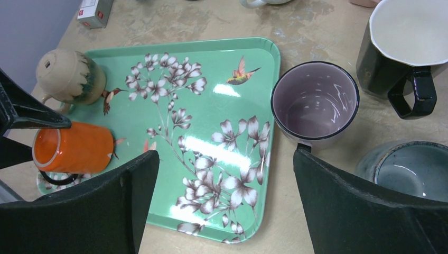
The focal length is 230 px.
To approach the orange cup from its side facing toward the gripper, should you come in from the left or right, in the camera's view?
right
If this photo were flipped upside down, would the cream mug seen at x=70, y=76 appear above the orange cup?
no
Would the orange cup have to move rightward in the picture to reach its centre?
yes
